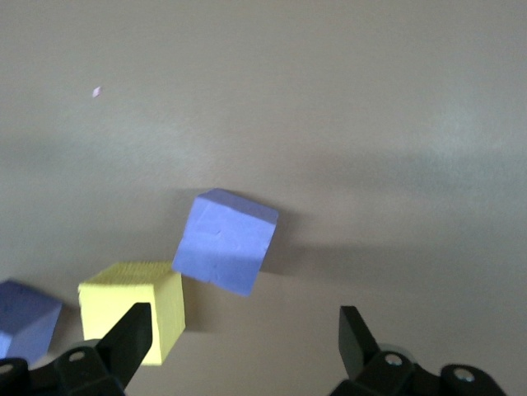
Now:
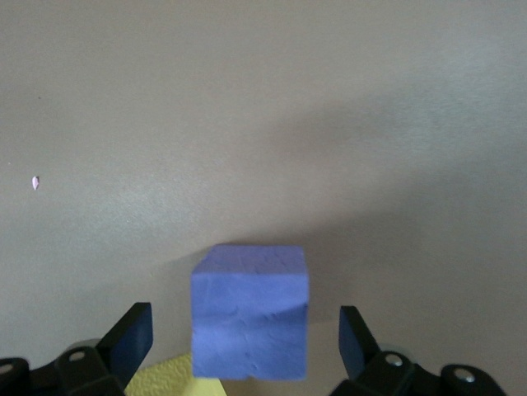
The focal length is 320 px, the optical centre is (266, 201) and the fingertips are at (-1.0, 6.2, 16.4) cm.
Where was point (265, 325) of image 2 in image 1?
[234, 250]
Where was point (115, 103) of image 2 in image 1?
[179, 54]
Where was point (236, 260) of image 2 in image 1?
[229, 201]
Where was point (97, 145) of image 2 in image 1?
[154, 81]
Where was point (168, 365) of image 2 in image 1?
[149, 263]
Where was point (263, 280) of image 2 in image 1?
[245, 218]
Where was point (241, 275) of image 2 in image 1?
[231, 209]
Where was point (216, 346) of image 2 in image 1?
[195, 253]
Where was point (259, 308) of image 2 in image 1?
[235, 237]
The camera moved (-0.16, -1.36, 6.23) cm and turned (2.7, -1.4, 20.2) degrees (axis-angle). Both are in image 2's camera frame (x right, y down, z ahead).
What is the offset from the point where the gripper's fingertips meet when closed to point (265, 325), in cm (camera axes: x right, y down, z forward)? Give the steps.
Same point in image 1: (234, 250)
Lens distortion: small
Corrected for the turn = (234, 250) rotated by (-2.7, 1.4, -20.2) degrees = (263, 272)
Parallax in y = 272 - 325 = -53 px
Pixels from centre = 272 - 201 = 71 px
Depth = (focal length * move down - pixels from centre * move ahead) / parallax = (320 * (-1.36) - 71 * 6.23) / (-53) = (-435.2 - 442.33) / (-53) = -877.53 / (-53) = 16.6 cm
Right of the camera = (x - centre x) * depth / focal length = (265 - 266) * 16.6 / 320 = -0.1 cm
Down from the camera = (y - centre y) * depth / focal length = (325 - 201) * 16.6 / 320 = 6.4 cm
From the fingertips = (right, down, depth) - fingertips = (-0.1, 6.4, 16.6) - (-1.0, 6.2, 16.4) = (0.9, 0.2, 0.2) cm
Between the fingers? yes
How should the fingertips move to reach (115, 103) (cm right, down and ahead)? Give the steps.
Same point in image 1: (179, 54)
Lens distortion: small
Corrected for the turn = (179, 54) rotated by (-2.7, 1.4, -20.2) degrees = (147, 109)
Parallax in x = 147 - 115 = 32 px
Pixels from centre = 147 - 266 = -119 px
Depth = (focal length * move right - pixels from centre * move ahead) / parallax = (320 * (-0.16) - (-119) * 6.23) / 32 = (-51.2 - (-741.37)) / 32 = 690.17 / 32 = 21.6 cm
Right of the camera = (x - centre x) * depth / focal length = (115 - 266) * 21.6 / 320 = -10.2 cm
Down from the camera = (y - centre y) * depth / focal length = (103 - 201) * 21.6 / 320 = -6.6 cm
From the fingertips = (right, down, depth) - fingertips = (-10.2, -6.6, 21.6) - (-1.0, 6.2, 16.4) = (-9.2, -12.8, 5.2) cm
Between the fingers? no
